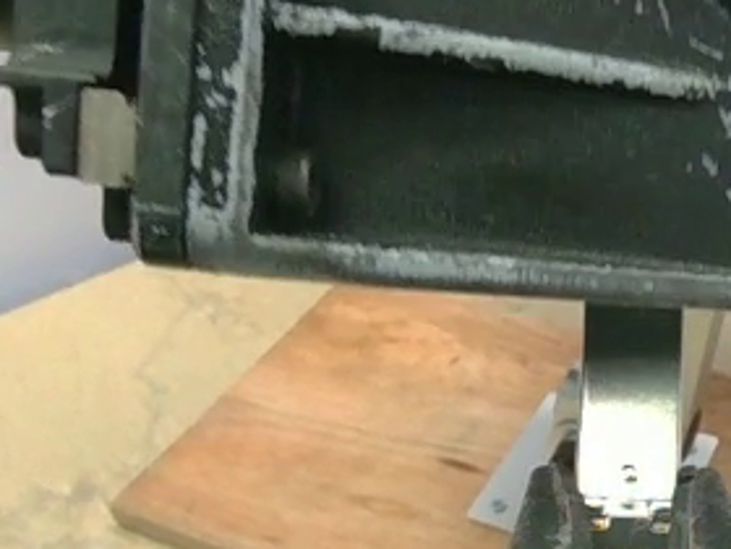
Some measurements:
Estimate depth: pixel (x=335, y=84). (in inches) about 4.9 in
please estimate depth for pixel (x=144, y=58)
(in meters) about 0.118 m
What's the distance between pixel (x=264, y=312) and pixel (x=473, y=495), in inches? about 8.7 in
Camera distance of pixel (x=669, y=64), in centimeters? about 12.3 cm
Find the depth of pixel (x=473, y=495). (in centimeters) about 57.2 cm
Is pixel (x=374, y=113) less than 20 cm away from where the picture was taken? yes
